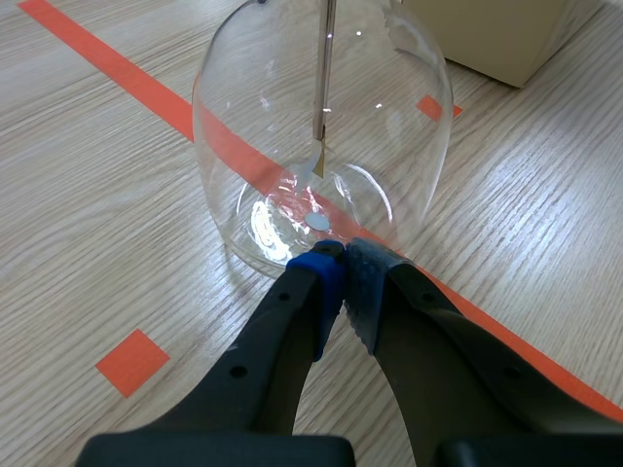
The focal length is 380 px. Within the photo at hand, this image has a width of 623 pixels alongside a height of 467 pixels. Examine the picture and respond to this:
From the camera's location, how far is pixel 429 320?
0.262 feet

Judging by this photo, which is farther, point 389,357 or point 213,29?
point 213,29

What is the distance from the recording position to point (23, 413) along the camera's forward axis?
13.6 centimetres

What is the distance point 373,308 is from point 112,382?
10.5 centimetres

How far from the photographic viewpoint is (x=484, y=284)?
16.6 cm

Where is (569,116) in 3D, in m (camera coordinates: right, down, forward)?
(0.157, -0.077, 0.232)

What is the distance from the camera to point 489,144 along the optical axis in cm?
21.7

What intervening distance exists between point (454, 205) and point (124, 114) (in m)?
0.20

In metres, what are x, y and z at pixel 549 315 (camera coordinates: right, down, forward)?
(0.098, 0.031, 0.158)

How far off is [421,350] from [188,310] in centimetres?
10.7

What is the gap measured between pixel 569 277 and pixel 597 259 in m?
0.02

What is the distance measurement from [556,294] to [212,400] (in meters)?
0.16

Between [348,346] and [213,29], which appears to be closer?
[348,346]

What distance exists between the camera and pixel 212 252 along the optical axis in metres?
0.17

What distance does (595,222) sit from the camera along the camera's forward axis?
18.6 cm

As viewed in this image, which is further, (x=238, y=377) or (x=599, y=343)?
(x=599, y=343)

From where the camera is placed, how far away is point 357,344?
15.0 cm

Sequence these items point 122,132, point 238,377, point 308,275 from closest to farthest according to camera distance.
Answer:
1. point 238,377
2. point 308,275
3. point 122,132

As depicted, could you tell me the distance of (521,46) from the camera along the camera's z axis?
0.748 ft

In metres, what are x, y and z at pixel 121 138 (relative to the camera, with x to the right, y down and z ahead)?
(-0.110, -0.059, 0.217)

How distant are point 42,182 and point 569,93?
31.8 centimetres

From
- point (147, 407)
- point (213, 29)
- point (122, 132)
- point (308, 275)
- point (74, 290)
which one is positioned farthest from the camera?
point (213, 29)

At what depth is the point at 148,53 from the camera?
10.52 inches
